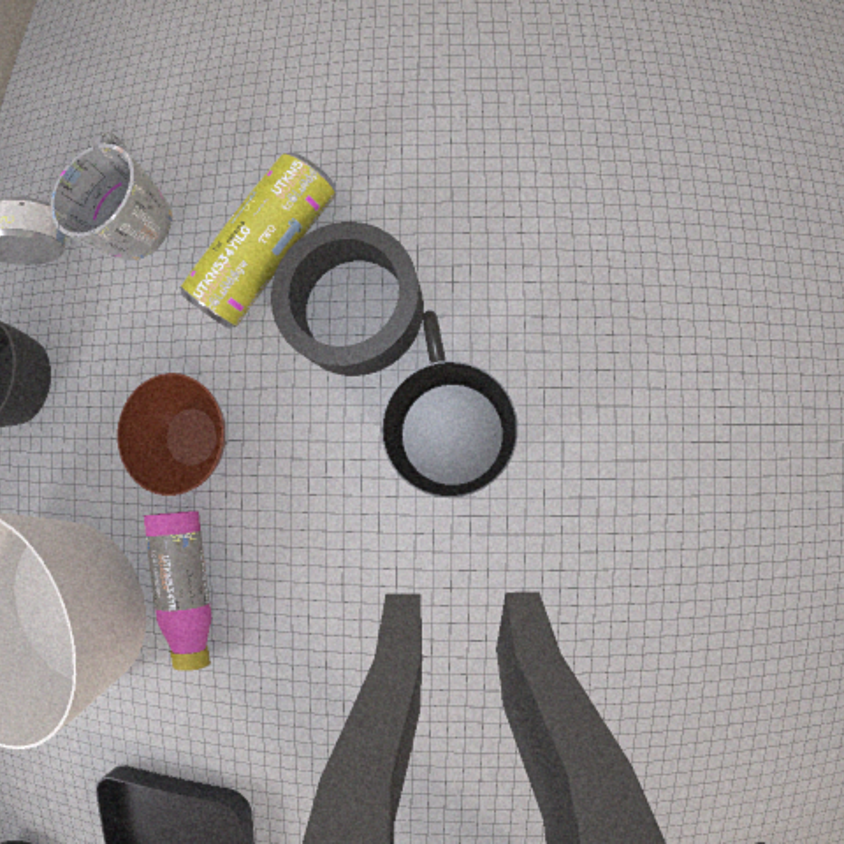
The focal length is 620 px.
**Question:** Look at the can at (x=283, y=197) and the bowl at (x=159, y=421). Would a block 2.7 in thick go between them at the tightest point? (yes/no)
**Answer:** no

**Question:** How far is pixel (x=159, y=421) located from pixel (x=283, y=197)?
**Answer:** approximately 7.6 in

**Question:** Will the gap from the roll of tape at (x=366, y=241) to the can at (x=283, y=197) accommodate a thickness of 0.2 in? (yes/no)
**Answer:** yes

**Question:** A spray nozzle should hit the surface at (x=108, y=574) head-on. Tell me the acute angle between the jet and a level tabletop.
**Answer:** approximately 8°

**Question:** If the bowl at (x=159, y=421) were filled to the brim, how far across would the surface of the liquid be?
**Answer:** approximately 3.3 in

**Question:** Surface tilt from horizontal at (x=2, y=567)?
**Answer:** approximately 82°

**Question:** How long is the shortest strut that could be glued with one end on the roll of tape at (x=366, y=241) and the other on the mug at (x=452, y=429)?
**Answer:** approximately 0.2 in

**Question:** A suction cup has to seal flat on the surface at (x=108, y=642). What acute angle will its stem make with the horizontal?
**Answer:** approximately 7°

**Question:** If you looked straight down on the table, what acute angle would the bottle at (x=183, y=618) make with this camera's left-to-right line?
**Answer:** approximately 84°

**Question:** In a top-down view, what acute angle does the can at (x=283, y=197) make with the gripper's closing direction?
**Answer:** approximately 54°

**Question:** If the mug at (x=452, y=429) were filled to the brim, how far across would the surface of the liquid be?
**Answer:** approximately 3.2 in

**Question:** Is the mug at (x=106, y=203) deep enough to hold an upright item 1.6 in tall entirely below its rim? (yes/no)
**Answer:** yes

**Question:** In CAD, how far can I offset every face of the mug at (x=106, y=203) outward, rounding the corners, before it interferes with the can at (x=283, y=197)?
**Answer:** approximately 2.3 in

